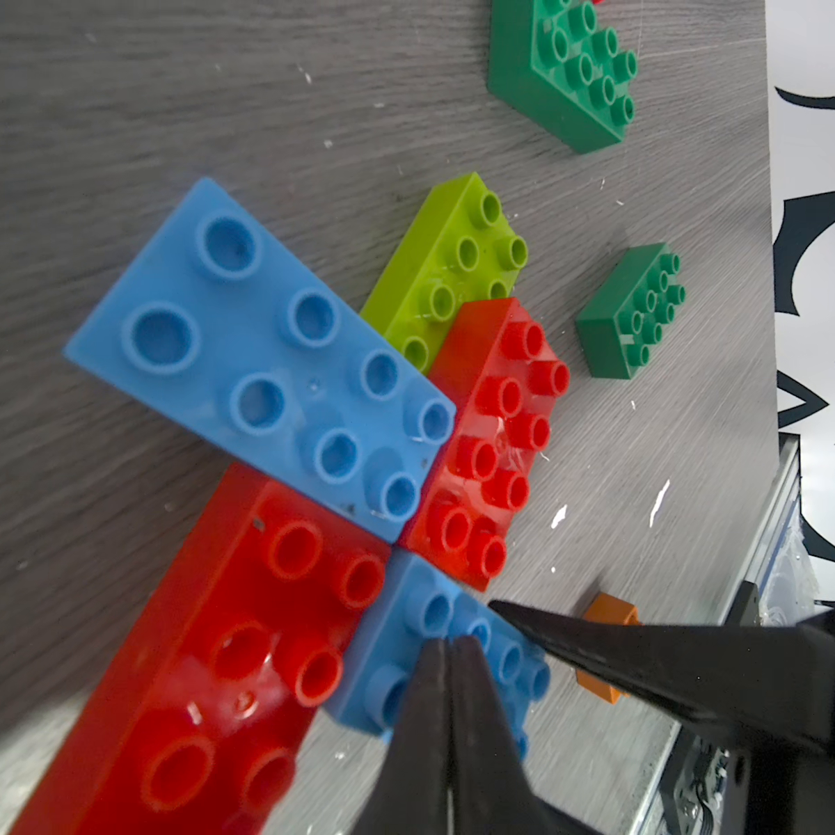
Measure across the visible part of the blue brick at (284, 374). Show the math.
Physical size ≈ 2.8 cm
Opposite edges: (225, 449), (342, 301)
Apparent size = sqrt((342 - 225)^2 + (449 - 301)^2) = 189 px
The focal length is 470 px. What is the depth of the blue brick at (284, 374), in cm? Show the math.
Depth = focal length * physical size / apparent size = 470 * 2.8 / 189 = 7.0 cm
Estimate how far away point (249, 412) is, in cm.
7.0
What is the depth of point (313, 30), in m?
0.114
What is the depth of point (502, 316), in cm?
11.0
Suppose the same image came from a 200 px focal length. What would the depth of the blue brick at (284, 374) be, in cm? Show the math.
Depth = focal length * physical size / apparent size = 200 * 2.8 / 189 = 3.0 cm
